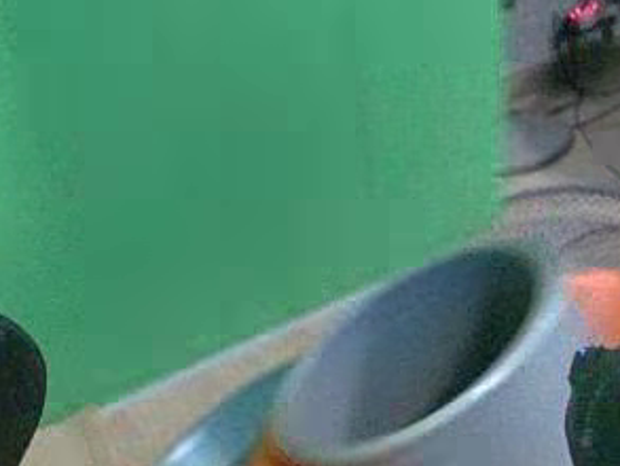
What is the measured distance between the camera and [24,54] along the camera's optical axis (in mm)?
306

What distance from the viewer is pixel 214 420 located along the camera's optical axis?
30.9cm

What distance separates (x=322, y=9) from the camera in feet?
1.202

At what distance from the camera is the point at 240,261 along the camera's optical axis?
1.284 feet

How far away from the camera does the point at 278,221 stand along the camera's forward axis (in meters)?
0.395

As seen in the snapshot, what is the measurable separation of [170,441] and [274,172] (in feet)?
0.412

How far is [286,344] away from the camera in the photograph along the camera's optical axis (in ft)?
1.329

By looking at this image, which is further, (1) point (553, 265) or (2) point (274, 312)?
(2) point (274, 312)

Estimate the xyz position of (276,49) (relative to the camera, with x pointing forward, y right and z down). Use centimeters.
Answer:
(36.2, -1.5, -7.5)

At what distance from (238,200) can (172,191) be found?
0.032 meters

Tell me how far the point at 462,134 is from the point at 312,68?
0.099 m

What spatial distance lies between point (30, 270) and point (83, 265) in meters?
0.022

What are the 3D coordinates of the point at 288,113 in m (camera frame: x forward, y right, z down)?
(0.377, -0.010, -0.051)

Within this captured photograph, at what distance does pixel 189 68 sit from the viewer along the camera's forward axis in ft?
1.126

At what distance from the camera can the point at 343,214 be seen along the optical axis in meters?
0.415

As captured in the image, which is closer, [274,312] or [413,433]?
[413,433]

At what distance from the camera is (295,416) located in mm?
237

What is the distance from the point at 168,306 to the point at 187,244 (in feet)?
0.097

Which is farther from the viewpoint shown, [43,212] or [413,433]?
[43,212]

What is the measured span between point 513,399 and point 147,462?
19.9cm

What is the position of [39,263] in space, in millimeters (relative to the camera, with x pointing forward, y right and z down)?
(338, -109, 12)
